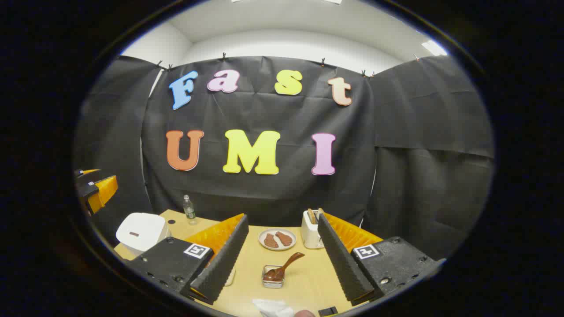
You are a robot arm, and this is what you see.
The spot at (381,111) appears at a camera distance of 33.4 inches.
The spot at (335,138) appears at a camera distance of 35.9 inches.
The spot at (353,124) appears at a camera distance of 36.4 inches.
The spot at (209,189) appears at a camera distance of 32.3 inches.
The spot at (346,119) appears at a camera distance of 35.9 inches.
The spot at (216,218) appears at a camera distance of 32.7 inches.
